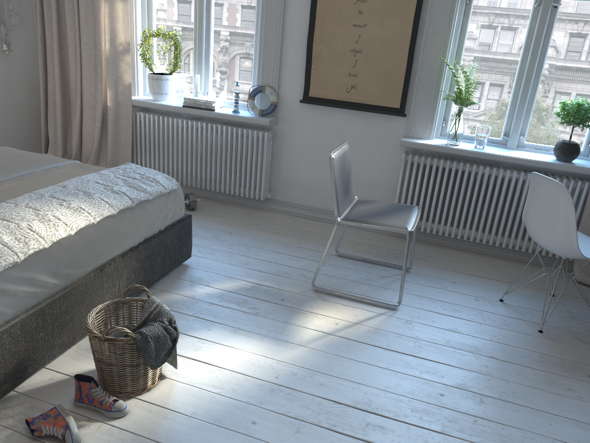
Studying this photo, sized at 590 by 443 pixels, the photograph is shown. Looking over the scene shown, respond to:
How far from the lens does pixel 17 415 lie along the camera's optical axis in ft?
6.16

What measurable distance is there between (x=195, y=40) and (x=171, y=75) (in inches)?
13.0

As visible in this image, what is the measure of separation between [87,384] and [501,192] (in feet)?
9.17

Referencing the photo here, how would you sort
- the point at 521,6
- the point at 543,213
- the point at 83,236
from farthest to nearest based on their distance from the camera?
the point at 521,6 → the point at 543,213 → the point at 83,236

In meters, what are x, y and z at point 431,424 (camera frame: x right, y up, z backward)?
(0.54, -0.77, -2.02)

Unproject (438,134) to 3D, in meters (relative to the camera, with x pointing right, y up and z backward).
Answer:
(1.03, 0.69, -3.66)

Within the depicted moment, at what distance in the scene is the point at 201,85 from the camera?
163 inches

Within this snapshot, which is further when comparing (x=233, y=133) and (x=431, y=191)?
(x=233, y=133)

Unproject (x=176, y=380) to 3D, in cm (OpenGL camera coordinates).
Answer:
(-50, -63, -213)

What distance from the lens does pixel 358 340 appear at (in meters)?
2.53

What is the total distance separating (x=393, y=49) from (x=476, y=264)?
5.18 ft

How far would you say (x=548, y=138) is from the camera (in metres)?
3.49

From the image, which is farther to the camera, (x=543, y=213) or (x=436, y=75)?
(x=436, y=75)

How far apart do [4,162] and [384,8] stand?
2.51 m

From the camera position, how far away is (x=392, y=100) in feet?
11.7

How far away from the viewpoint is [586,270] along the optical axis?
337 cm

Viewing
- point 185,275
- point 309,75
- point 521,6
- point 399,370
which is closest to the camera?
point 399,370

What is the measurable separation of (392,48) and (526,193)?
1.32 m

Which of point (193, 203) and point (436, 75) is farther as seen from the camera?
point (193, 203)

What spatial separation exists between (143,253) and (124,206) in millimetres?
314

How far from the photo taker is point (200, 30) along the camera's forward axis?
398cm

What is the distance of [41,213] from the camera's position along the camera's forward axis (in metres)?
2.11

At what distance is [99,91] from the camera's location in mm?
4013
